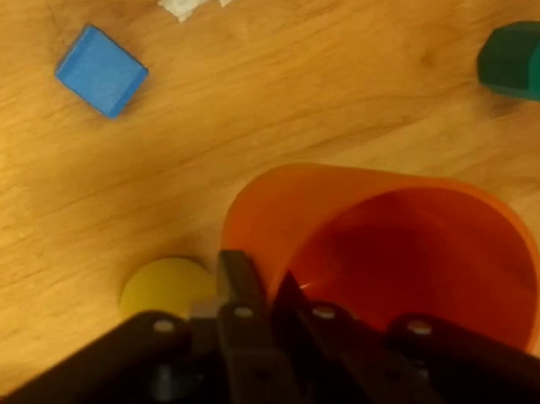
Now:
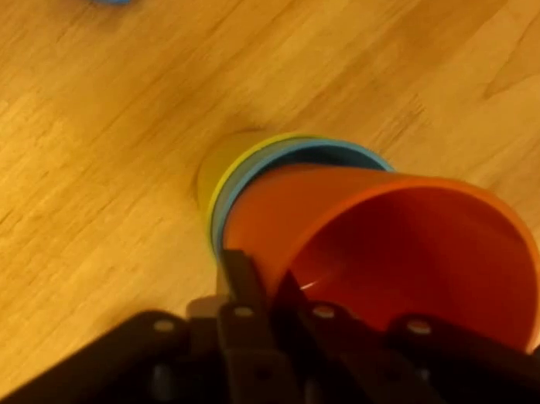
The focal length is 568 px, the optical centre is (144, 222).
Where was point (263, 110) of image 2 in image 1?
[205, 243]
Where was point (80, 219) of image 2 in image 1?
[4, 278]
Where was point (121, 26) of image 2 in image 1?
[105, 128]
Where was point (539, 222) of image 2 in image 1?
out of view
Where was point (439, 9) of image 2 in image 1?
hidden
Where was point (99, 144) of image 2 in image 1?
[46, 220]
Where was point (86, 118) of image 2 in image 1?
[43, 194]
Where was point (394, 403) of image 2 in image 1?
on the gripper
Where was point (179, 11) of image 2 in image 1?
[162, 135]
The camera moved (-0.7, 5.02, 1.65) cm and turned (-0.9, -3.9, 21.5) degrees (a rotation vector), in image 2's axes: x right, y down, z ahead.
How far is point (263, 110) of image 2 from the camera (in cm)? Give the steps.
Same point in image 1: (205, 243)
Lens distortion: small
Corrected for the turn = (205, 243) rotated by (0.9, 3.9, -21.5) degrees = (245, 203)
Shift in y = 203 − 110 = 93 px
Pixels from centre = 203 − 222 = -19 px
Depth = (focal length × move down − pixels from centre × move ahead) / shift = (568 × 5.02 − (-19) × 1.65) / 93 = (2851.36 − (-31.35)) / 93 = 2882.71 / 93 = 31.0 cm
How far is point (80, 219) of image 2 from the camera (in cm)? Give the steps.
Same point in image 1: (4, 278)
Lens distortion: small
Corrected for the turn = (4, 278) rotated by (0.9, 3.9, -21.5) degrees = (72, 308)
Shift in y = 308 − 219 = 89 px
Pixels from centre = 308 − 222 = 86 px
Depth = (focal length × move down − pixels from centre × move ahead) / shift = (568 × 5.02 − 86 × 1.65) / 89 = (2851.36 − 141.9) / 89 = 2709.46 / 89 = 30.4 cm
